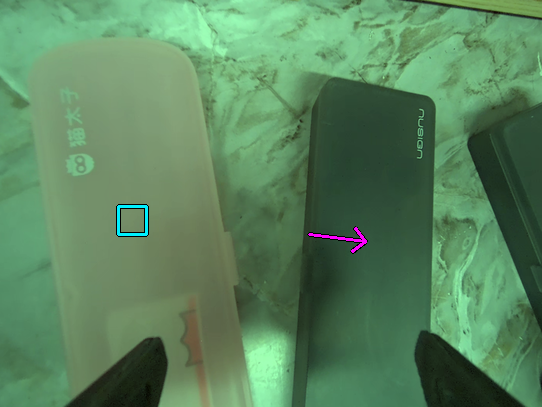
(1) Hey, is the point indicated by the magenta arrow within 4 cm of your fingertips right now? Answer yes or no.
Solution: no
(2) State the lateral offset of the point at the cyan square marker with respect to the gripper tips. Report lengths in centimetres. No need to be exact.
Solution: left 7 cm
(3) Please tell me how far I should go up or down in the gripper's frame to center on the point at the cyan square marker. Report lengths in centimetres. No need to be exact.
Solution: up 3 cm
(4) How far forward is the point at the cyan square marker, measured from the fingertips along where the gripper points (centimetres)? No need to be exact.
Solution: 4 cm
